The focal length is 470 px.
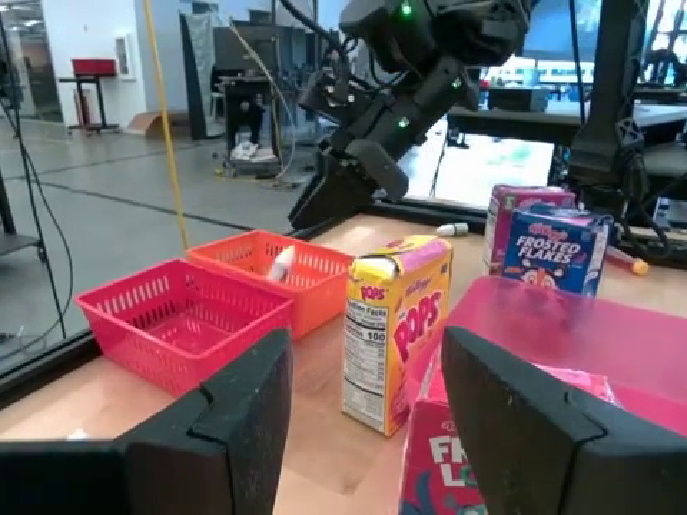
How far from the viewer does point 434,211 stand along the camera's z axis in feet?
2.535

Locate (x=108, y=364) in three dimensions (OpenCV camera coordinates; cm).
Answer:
(-19.6, 8.9, 37.5)

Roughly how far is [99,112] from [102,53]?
65.6 cm

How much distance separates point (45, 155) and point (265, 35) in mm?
2814

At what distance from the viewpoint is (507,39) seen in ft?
1.348

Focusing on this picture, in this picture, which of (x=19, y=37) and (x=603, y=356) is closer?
(x=603, y=356)

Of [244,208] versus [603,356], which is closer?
[603,356]

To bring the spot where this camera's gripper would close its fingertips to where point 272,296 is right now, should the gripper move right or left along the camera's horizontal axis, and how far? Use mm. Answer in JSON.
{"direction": "left", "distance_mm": 65}

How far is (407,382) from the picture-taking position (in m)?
0.291

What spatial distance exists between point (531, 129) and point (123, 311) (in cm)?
101.1

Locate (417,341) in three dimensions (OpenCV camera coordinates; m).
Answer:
(0.049, 0.057, 0.317)

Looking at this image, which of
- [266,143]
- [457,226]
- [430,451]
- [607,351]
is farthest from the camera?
[266,143]

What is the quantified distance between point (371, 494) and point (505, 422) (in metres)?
0.225

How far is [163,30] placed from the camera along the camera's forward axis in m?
4.768

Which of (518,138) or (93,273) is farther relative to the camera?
(93,273)

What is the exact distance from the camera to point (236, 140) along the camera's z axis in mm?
4512

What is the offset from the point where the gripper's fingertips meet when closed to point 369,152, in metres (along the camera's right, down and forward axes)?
(0.014, -0.098, 0.238)

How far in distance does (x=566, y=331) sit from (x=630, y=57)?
1.200 feet

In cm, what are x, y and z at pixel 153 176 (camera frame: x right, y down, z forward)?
(-173.4, -73.7, 415.4)

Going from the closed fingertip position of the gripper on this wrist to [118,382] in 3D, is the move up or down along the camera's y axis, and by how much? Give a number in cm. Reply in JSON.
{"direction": "down", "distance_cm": 7.8}

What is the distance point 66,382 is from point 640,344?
450 mm

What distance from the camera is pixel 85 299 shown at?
14.53 inches

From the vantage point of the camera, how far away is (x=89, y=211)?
3342 mm

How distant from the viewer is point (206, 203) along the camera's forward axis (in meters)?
3.628

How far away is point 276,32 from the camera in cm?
379.3

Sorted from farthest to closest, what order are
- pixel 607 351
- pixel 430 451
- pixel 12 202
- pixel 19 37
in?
pixel 19 37, pixel 12 202, pixel 607 351, pixel 430 451

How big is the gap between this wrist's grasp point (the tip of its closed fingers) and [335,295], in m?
0.329
